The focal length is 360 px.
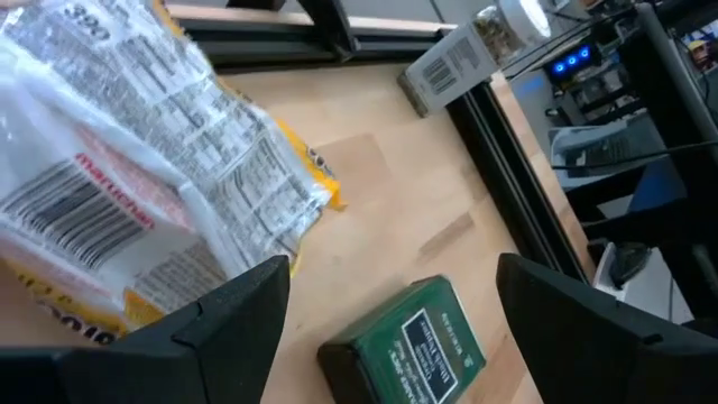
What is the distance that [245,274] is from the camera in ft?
0.296

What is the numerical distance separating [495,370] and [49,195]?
273 millimetres

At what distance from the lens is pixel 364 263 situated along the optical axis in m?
0.217

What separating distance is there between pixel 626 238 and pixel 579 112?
345.8 cm

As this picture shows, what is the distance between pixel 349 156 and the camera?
0.782ft

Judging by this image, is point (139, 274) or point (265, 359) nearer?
point (265, 359)

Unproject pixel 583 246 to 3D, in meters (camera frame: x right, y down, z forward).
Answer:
(0.271, 0.049, 0.441)

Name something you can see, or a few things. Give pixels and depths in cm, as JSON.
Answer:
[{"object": "noodle packet", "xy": [134, 192], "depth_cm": 10.8}, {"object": "green tin", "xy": [415, 343], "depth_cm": 18.1}]

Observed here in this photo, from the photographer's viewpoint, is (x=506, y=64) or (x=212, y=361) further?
(x=506, y=64)

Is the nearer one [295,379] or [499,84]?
[295,379]

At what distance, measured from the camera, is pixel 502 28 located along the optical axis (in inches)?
9.75

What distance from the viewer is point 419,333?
0.604 feet

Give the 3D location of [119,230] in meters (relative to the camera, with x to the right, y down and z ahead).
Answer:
(-0.073, 0.007, 0.108)

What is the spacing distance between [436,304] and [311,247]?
0.076m

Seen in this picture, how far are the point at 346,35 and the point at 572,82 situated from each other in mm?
4093

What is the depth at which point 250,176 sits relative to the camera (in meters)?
0.139

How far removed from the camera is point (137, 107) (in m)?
0.113

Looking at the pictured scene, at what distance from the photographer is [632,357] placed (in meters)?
0.060
